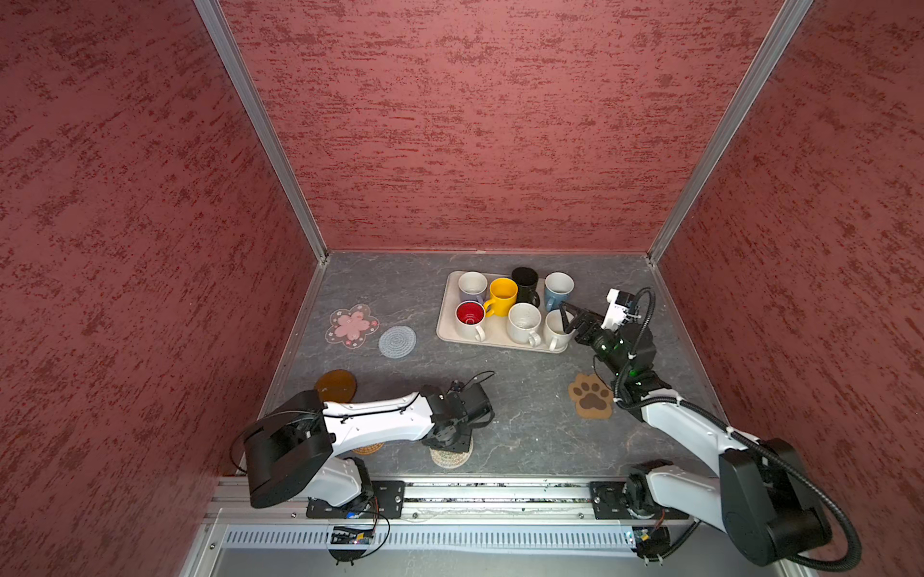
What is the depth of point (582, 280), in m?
1.17
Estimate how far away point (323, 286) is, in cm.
116.3
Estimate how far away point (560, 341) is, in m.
0.93
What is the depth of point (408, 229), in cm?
119.3
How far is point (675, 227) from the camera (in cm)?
115.0
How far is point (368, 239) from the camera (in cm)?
123.5
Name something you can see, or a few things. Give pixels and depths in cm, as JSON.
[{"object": "brown paw coaster", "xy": [592, 396], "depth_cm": 89.8}, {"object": "white mug", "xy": [523, 320], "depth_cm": 102.6}, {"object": "black mug", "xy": [525, 278], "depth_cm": 105.4}, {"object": "white mug purple band", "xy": [472, 285], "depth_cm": 109.5}, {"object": "yellow mug", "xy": [504, 290], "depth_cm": 105.6}]
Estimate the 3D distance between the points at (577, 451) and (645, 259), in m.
0.75
